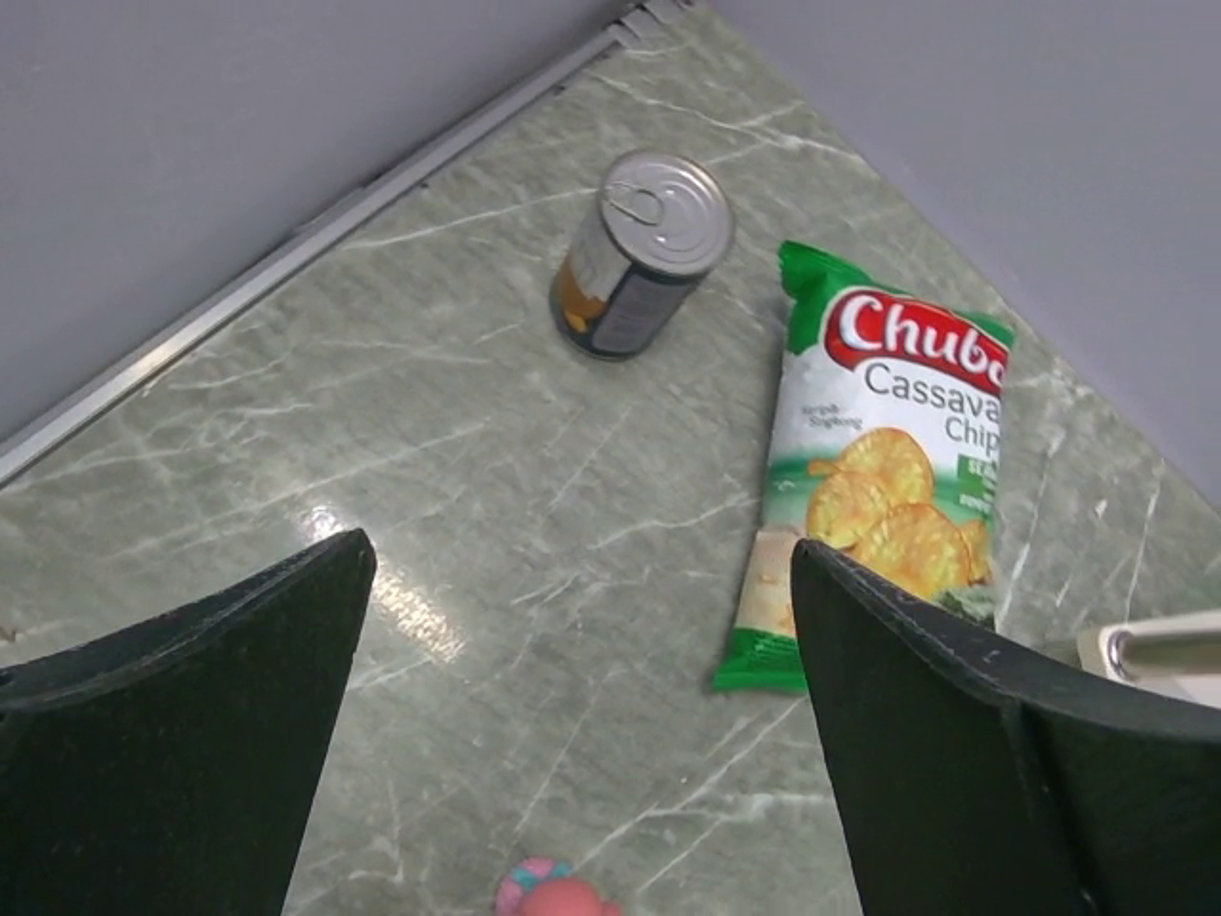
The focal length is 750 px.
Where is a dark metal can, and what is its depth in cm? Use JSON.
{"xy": [655, 233], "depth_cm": 37.6}
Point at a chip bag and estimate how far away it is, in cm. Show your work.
Position in the image: (888, 409)
Endpoints: (768, 467), (990, 502)
Apparent size = sqrt((990 - 768)**2 + (502 - 467)**2) = 225 px
True size ~ 12.5 cm
Distance = focal length * true size / apparent size = 750 * 12.5 / 225 = 41.7 cm
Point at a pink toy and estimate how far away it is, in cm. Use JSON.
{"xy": [540, 888], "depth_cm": 33.0}
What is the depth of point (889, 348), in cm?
42.9
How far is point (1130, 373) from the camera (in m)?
0.590
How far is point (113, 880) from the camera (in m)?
0.074
